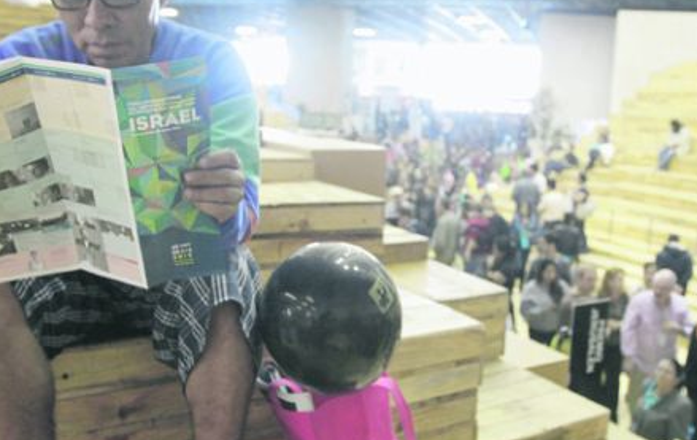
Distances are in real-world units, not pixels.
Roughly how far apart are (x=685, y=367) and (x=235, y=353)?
3974 mm

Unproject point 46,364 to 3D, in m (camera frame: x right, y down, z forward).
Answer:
(-0.59, 0.28, 1.28)

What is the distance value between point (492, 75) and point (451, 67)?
141 centimetres

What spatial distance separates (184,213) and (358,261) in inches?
19.1

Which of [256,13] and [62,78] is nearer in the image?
[62,78]

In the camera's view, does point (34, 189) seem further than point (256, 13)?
No

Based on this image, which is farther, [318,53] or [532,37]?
[532,37]

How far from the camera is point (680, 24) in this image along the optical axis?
14253 mm

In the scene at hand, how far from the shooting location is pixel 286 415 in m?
1.52

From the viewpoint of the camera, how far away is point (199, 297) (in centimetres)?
132

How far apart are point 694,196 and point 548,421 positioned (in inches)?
389

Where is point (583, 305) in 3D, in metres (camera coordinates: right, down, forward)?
(1.36, 0.50, 3.99)

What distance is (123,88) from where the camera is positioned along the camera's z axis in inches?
40.9

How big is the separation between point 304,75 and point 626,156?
283 inches

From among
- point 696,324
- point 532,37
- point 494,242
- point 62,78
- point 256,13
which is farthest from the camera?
point 532,37

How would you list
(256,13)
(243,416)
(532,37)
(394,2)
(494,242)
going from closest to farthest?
1. (243,416)
2. (494,242)
3. (394,2)
4. (256,13)
5. (532,37)

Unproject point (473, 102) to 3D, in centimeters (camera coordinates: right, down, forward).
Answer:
(399, -375, 2216)

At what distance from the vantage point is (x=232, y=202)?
118cm

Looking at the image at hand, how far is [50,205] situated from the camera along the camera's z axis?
1149mm

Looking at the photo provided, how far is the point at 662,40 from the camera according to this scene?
572 inches

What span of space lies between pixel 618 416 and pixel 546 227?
3.58 meters

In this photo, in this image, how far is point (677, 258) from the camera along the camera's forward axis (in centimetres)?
602
